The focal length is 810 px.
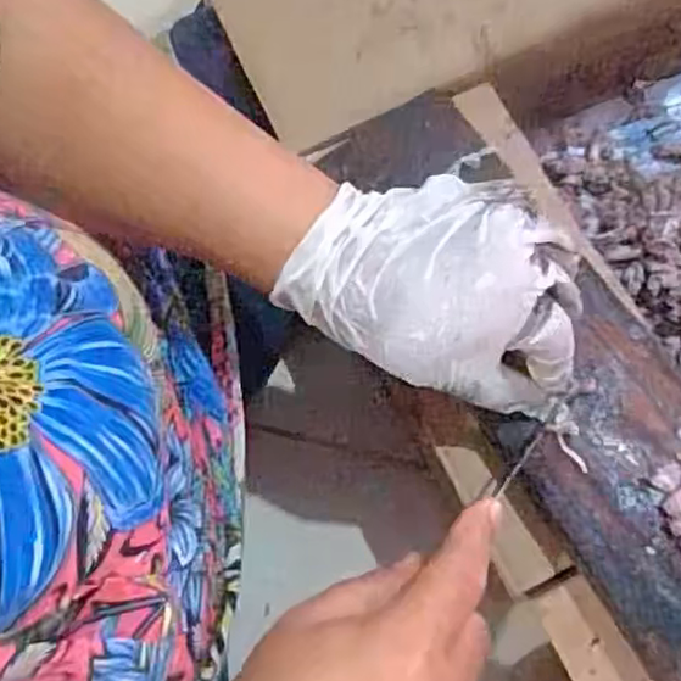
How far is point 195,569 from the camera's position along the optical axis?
32.3 cm

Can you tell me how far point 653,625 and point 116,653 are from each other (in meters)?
0.232

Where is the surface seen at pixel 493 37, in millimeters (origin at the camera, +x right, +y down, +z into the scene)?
(92, -182, 463)

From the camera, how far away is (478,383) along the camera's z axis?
1.142ft

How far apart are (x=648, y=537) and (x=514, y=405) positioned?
0.275 feet

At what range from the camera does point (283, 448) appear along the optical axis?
58.5 centimetres

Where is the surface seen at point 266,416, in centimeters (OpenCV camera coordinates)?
(-5.2, 5.3, 59.1)

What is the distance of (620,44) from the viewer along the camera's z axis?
51.5 cm

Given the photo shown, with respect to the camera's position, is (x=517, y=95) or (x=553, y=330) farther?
(x=517, y=95)

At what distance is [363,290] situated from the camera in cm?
33.2

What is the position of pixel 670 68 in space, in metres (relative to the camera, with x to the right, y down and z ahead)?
(0.241, -0.198, 0.560)

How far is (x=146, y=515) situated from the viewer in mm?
256

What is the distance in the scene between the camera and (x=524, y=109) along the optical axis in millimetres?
531

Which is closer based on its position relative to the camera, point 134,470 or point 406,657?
point 134,470

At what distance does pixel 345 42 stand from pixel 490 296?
24.3 cm

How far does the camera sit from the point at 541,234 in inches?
13.57

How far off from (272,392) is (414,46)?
0.861 ft

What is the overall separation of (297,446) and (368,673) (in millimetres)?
311

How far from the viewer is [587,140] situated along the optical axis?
59.8cm

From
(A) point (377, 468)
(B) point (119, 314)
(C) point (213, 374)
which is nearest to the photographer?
(B) point (119, 314)

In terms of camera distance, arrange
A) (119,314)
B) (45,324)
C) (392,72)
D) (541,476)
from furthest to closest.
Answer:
(392,72)
(541,476)
(119,314)
(45,324)

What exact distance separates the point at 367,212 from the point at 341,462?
27.9 cm
